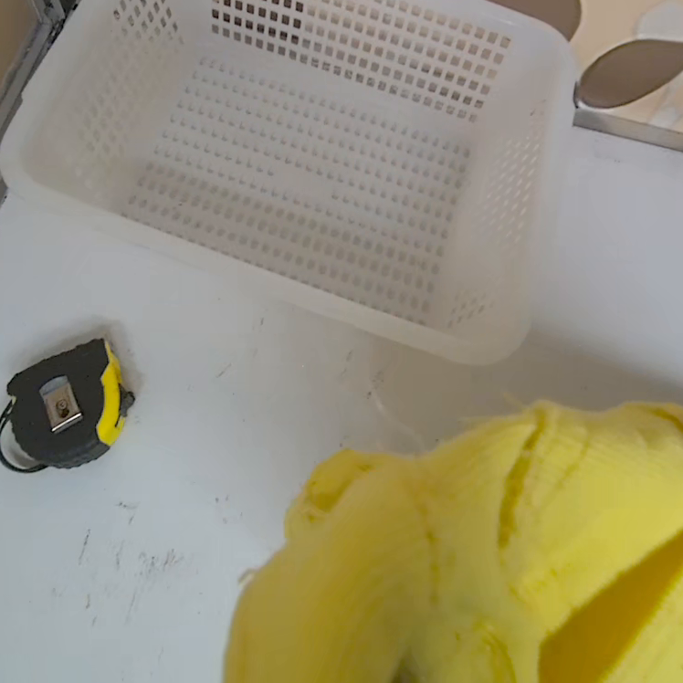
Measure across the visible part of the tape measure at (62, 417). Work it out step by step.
Physical size ≈ 7.1 cm
Opposite edges: (39, 360), (81, 464)
Size in pixels = √((81 - 39)² + (464 - 360)²) = 112 px
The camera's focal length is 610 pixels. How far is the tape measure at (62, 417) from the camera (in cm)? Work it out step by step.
Distance from the camera = focal length · physical size / size in pixels = 610 · 7.1 / 112 = 38.7 cm
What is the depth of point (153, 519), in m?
0.407
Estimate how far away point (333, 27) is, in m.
0.517
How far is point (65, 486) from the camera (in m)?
0.410
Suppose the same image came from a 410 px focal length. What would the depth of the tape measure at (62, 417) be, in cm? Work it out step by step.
Distance from the camera = focal length · physical size / size in pixels = 410 · 7.1 / 112 = 26.0 cm
